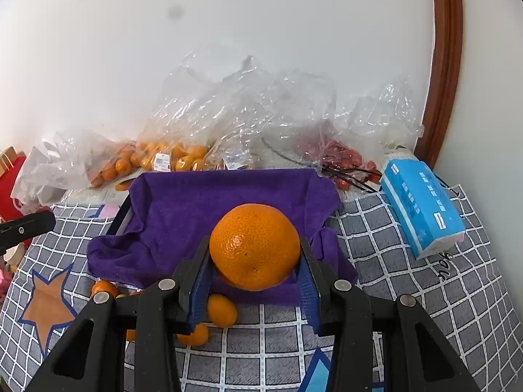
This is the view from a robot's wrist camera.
1. Using a depth slice that isolates whichever of the blue tissue pack and the large orange at <253, 242> is nearer, would the slice contain the large orange at <253, 242>?
yes
2. To slide the large orange at <253, 242> away from the blue tissue pack, which way should I push it, left or right, from the camera's view?
left
3. Would the large orange at <253, 242> need a longer hook than the blue tissue pack to pull it in to the camera?
no
4. If you removed whichever of the large orange at <253, 242> or the blue tissue pack is further right in the image, which would remain?
the large orange
